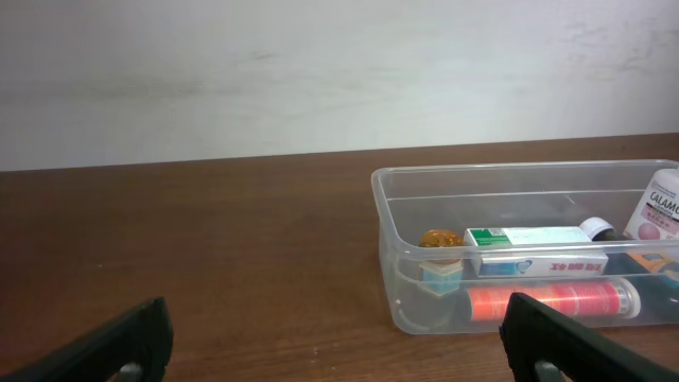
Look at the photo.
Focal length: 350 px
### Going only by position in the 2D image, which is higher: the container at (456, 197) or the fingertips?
the container at (456, 197)

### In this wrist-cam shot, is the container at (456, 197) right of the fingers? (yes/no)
yes

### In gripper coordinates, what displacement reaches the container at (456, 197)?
right 120 mm, then down 92 mm, then forward 249 mm

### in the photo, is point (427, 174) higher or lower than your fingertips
higher

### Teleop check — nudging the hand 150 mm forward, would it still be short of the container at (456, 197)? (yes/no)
yes

